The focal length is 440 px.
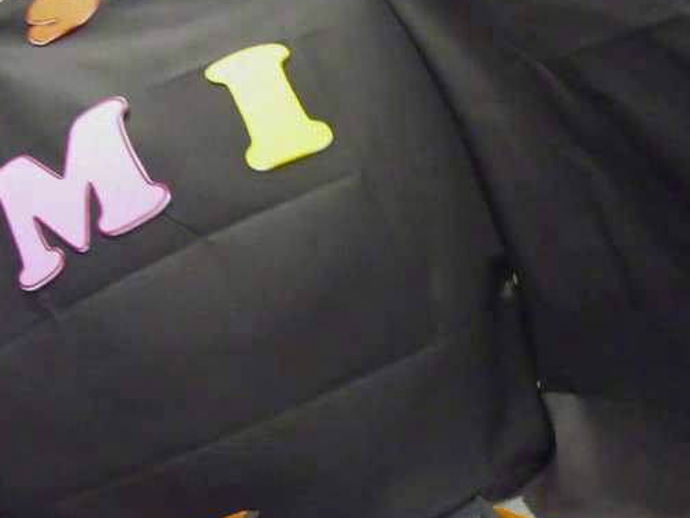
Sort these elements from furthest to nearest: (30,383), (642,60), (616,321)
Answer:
(30,383) > (616,321) > (642,60)

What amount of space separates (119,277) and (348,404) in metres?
0.54

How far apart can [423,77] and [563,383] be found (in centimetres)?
78.5

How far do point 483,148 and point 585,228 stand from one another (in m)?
0.25

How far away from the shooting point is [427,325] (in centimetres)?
86.2

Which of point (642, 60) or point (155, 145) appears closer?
point (642, 60)

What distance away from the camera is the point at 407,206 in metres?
0.84

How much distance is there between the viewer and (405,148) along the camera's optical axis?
83.5 centimetres

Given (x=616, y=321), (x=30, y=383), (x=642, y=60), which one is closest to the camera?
(x=642, y=60)

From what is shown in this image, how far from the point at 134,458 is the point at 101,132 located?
78.1cm

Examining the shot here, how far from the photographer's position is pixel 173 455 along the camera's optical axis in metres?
0.79

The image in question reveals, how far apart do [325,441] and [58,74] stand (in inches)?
44.44

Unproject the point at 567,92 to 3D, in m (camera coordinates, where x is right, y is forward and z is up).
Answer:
(0.319, 0.554, 0.301)

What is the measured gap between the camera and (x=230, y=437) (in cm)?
80.7

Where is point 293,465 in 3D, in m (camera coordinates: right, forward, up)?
(-0.116, 0.829, -0.491)

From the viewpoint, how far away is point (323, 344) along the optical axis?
82.9 cm

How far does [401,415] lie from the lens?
863mm

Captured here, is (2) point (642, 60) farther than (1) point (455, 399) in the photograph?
No

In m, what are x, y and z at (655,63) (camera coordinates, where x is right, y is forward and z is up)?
(0.374, 0.396, 0.311)

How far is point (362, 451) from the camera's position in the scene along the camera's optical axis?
2.796 ft

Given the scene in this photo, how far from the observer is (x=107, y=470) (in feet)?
2.51

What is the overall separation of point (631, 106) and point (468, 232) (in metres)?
0.46
